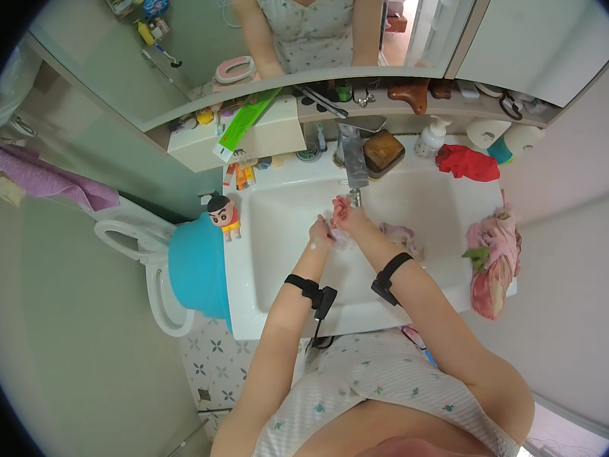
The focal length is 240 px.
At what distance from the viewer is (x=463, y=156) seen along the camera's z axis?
48.3 centimetres

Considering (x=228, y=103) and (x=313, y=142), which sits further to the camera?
(x=313, y=142)

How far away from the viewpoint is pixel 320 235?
52.5cm

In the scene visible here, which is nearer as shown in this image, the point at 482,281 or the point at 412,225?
the point at 482,281

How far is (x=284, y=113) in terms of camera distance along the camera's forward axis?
0.314 m

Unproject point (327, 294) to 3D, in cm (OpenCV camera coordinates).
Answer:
(4.6, 13.3, 46.0)

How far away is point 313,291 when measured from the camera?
1.456 feet

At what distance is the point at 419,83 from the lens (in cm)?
26.6

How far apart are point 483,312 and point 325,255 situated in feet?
1.348

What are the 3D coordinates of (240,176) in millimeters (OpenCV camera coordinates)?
(-169, -134, 589)

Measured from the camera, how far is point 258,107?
30.8cm

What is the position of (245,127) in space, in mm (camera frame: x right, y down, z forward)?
(-87, -145, 310)

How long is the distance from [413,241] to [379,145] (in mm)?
295

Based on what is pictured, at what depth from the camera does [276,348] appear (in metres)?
0.325

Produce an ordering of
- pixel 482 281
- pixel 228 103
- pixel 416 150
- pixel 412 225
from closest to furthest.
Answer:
pixel 228 103 < pixel 482 281 < pixel 416 150 < pixel 412 225

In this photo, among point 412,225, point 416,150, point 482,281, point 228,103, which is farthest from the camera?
point 412,225

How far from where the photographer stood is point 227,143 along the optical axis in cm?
31.9

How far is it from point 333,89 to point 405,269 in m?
0.319

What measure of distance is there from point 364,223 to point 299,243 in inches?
7.63

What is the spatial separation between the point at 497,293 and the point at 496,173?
0.347m

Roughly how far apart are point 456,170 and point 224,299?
708 millimetres

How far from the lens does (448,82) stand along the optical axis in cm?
27.1

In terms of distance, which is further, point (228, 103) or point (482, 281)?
point (482, 281)
